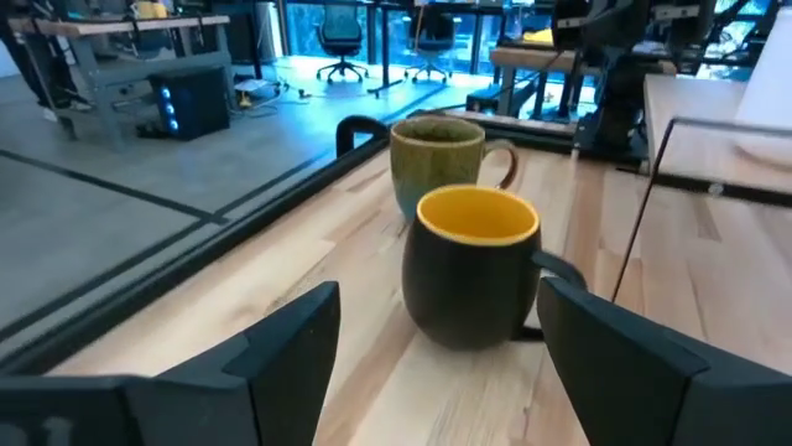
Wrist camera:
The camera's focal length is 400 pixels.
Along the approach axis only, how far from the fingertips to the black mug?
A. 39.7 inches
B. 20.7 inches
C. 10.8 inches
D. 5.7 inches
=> D.
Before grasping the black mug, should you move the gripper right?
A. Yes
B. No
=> A.
